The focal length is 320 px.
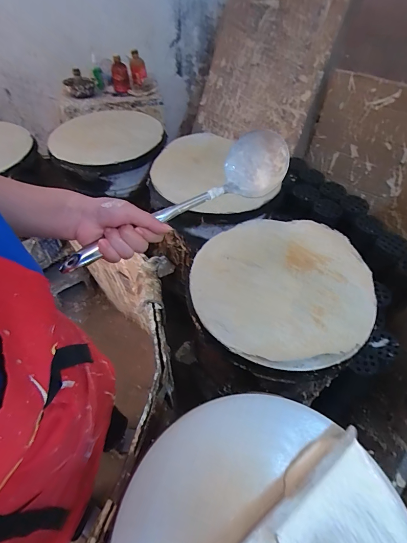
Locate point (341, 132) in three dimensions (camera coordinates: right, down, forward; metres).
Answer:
(0.619, -0.626, 1.423)

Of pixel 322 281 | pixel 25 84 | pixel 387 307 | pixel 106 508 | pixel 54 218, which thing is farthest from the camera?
pixel 25 84

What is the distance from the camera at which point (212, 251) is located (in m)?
0.738

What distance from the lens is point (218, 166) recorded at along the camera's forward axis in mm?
991

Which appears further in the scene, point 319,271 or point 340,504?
point 319,271

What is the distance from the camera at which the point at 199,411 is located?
504 mm

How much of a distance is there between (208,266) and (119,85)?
1103mm

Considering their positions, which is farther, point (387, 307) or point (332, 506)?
point (387, 307)

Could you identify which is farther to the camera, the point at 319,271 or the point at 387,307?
the point at 387,307

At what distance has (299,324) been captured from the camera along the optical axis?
61.3cm

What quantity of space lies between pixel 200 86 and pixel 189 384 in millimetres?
1767

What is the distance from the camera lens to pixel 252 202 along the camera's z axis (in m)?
0.844

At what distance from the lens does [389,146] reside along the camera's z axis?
4.408 ft

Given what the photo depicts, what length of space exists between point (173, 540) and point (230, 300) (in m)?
0.385

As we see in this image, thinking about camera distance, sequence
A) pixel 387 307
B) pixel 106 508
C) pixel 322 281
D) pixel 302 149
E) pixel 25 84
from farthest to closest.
pixel 25 84 > pixel 302 149 > pixel 387 307 > pixel 322 281 > pixel 106 508

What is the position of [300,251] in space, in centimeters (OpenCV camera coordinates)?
(23.0, -4.8, 75.3)

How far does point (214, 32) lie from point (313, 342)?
6.100 ft

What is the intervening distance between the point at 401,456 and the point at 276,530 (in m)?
1.224

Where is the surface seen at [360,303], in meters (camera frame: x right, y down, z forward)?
(0.318, 0.066, 0.643)

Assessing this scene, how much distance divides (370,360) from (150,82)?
1457 mm

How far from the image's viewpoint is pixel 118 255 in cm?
39.0

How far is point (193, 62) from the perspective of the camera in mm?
1829

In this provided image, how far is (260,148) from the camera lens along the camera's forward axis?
0.466 meters
